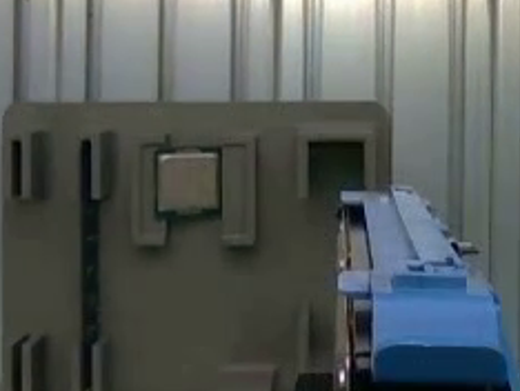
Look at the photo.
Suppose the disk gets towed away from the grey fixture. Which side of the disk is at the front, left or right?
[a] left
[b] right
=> [b]
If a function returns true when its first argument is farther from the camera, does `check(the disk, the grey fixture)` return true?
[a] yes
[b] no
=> [b]
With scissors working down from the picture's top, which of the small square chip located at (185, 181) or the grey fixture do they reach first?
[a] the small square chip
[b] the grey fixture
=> [a]
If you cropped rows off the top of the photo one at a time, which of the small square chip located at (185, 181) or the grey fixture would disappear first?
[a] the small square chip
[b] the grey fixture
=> [a]
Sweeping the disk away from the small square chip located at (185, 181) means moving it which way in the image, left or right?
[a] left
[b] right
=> [b]
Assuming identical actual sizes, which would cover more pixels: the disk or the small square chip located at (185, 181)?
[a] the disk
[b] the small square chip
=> [a]
